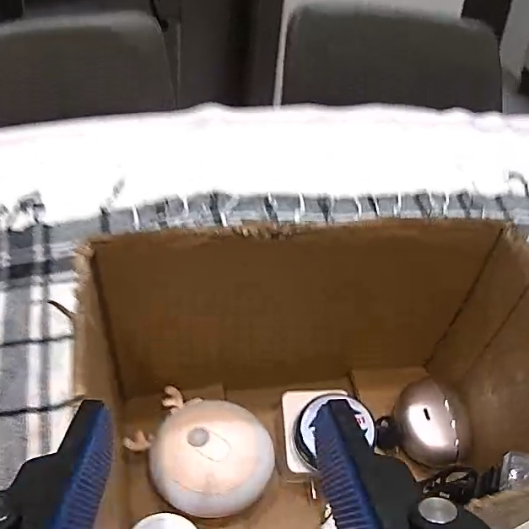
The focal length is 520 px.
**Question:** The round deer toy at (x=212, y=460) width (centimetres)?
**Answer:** 7.0 cm.

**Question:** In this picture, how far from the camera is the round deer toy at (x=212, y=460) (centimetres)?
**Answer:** 26.7 cm.

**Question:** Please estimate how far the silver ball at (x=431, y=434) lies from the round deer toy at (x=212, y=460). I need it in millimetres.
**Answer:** 137 mm.

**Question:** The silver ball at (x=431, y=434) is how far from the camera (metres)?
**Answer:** 0.291 m.

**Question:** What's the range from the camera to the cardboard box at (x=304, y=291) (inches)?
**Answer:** 10.9 in.

